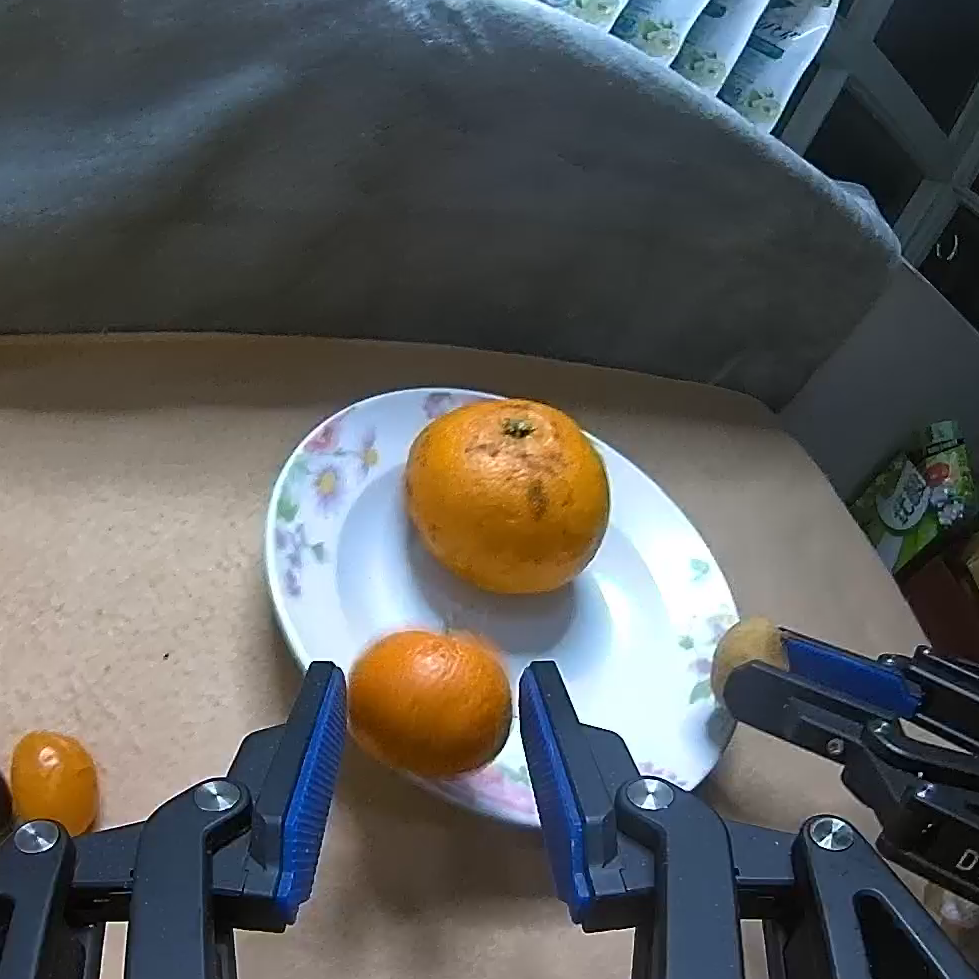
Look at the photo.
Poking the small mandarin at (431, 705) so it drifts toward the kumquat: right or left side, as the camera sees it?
right
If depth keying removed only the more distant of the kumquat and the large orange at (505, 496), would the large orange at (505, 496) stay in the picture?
no
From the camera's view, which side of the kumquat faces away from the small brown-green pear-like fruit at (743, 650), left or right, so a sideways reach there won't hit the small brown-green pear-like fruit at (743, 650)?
left
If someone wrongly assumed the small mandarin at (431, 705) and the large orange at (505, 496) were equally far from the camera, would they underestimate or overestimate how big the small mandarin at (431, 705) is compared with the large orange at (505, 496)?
overestimate
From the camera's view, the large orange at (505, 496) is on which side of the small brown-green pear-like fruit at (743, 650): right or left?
left
